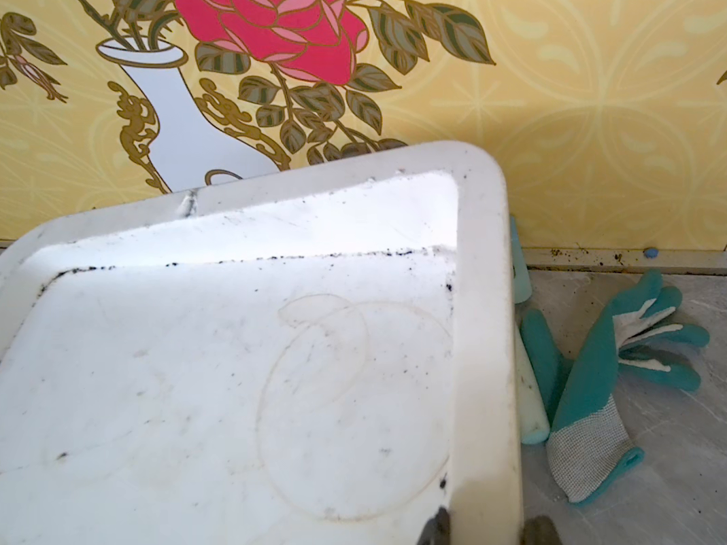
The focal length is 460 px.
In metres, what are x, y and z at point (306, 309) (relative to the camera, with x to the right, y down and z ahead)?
(-0.019, 0.013, 0.176)

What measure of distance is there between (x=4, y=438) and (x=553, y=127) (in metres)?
0.35

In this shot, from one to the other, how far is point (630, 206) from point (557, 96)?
4.95 inches

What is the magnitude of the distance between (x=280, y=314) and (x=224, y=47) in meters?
0.27

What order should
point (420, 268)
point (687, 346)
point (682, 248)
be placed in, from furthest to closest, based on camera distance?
point (682, 248), point (687, 346), point (420, 268)

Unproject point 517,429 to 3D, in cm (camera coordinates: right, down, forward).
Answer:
(3.5, 3.3, 9.9)

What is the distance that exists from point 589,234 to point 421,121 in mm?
192

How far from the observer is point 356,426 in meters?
0.14

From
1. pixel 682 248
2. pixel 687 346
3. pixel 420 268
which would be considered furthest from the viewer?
pixel 682 248

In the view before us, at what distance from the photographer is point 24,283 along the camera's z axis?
0.24 metres

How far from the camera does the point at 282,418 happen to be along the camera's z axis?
0.508ft

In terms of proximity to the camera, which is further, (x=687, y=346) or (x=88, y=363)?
(x=687, y=346)

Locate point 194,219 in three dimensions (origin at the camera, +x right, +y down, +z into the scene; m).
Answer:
(-0.062, -0.019, 0.199)

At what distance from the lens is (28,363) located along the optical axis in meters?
0.22

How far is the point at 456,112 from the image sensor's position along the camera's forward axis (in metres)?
0.35

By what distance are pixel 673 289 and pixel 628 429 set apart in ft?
0.42

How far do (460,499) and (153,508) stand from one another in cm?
10.4

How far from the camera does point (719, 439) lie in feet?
0.98

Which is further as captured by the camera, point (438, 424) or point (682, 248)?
point (682, 248)

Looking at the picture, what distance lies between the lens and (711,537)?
27.2cm

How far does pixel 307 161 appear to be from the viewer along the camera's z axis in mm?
443

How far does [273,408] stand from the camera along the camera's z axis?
0.16 meters
